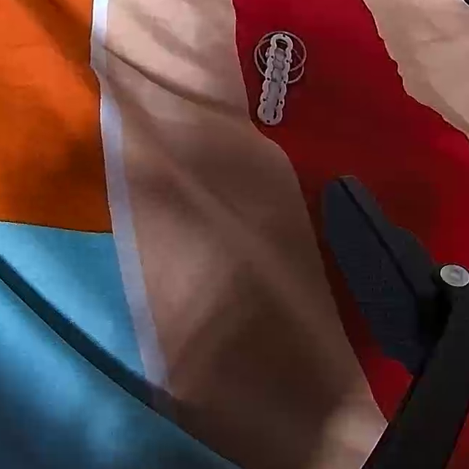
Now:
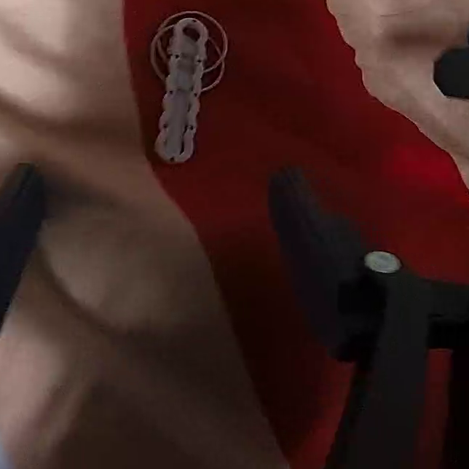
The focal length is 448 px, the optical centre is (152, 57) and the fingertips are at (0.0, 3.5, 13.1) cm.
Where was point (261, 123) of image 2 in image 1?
[329, 106]
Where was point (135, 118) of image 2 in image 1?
[244, 95]
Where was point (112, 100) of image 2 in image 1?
[229, 82]
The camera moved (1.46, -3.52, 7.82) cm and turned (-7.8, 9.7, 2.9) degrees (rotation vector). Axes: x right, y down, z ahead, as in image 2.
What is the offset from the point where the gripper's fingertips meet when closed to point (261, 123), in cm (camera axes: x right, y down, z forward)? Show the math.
Match in image 1: (329, 106)
Lens distortion: large, but it mostly cancels out here
With the camera's turn undone = (329, 106) rotated by (7.8, -9.7, -2.9) degrees = (246, 37)
Parallax in y = 37 - 123 = -86 px
Pixels from centre = 37 - 57 = -20 px
Depth = (focal length * move down - pixels from centre * move ahead) / parallax = (448 * (-3.52) - (-20) * 7.82) / (-86) = (-1576.96 - (-156.4)) / (-86) = -1420.56 / (-86) = 16.5 cm
Right of the camera = (x - centre x) * depth / focal length = (261 - 152) * 16.5 / 448 = 4.0 cm
Down from the camera = (y - centre y) * depth / focal length = (123 - 57) * 16.5 / 448 = 2.4 cm
Offset = (right, down, depth) - fingertips = (4.0, 2.4, 16.5) - (0.0, 3.5, 13.1) = (4.0, -1.1, 3.4) cm
Between the fingers? no
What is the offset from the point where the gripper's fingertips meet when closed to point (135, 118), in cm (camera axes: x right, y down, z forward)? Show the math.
Match in image 1: (244, 95)
Lens distortion: small
With the camera's turn undone = (244, 95) rotated by (7.8, -9.7, -2.9) degrees = (167, 31)
Parallax in y = 31 - 118 = -87 px
Pixels from centre = 31 - 57 = -26 px
Depth = (focal length * move down - pixels from centre * move ahead) / parallax = (448 * (-3.52) - (-26) * 7.82) / (-87) = (-1576.96 - (-203.32)) / (-87) = -1373.64 / (-87) = 15.8 cm
Right of the camera = (x - centre x) * depth / focal length = (135 - 152) * 15.8 / 448 = -0.6 cm
Down from the camera = (y - centre y) * depth / focal length = (118 - 57) * 15.8 / 448 = 2.2 cm
Offset = (right, down, depth) - fingertips = (-0.6, 2.2, 15.8) - (0.0, 3.5, 13.1) = (-0.6, -1.3, 2.7) cm
Between the fingers? no
